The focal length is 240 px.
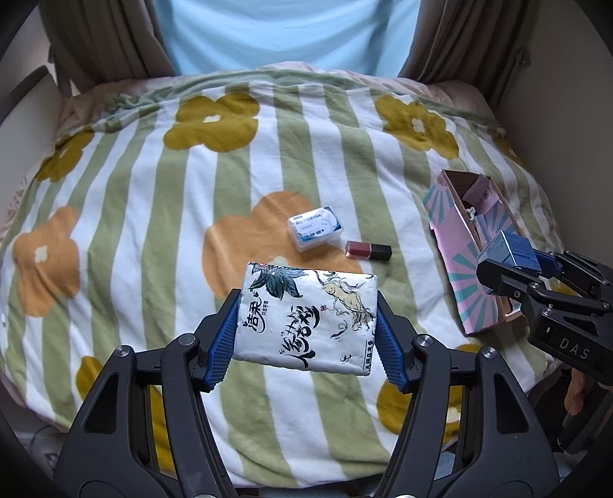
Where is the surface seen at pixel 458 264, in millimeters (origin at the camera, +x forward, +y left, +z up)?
(368, -283, -57)

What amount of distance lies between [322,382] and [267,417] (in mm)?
96

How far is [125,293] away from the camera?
30.8 centimetres

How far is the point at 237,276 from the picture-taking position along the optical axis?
36.4 centimetres

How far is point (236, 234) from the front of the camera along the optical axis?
0.404 m

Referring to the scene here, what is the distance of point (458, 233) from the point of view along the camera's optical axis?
368 mm

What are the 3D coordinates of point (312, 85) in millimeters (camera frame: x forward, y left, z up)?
(592, -18, 436)

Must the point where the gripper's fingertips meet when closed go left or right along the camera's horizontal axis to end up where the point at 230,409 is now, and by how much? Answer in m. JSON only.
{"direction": "left", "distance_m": 0.106}

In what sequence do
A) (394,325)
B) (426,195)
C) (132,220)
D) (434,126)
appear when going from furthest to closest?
1. (434,126)
2. (426,195)
3. (132,220)
4. (394,325)

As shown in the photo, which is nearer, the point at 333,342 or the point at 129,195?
the point at 333,342

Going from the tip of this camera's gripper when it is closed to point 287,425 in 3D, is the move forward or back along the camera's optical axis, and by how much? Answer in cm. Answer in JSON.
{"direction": "forward", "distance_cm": 11.6}

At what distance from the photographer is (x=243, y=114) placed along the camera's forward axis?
1.790 feet

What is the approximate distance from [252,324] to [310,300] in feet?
0.089

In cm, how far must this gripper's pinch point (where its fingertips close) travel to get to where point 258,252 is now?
27.9

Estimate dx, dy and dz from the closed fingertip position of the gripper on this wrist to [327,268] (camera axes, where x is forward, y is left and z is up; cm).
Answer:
(26.6, -3.6, -2.4)

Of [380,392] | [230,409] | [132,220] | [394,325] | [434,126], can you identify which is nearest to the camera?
[394,325]

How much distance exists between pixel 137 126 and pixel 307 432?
841 mm

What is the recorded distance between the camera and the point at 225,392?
0.872 ft

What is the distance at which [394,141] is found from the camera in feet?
1.673

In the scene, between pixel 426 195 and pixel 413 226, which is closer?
pixel 413 226

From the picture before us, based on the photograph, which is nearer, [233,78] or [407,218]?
[407,218]

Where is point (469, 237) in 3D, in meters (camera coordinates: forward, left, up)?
(0.339, -0.283, -0.007)

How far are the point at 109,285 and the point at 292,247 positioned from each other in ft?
1.147

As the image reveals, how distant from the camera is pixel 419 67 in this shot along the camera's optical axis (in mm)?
722

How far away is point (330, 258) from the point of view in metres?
0.408

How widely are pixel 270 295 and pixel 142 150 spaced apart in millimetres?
579

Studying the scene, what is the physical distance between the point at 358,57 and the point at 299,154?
0.793 m
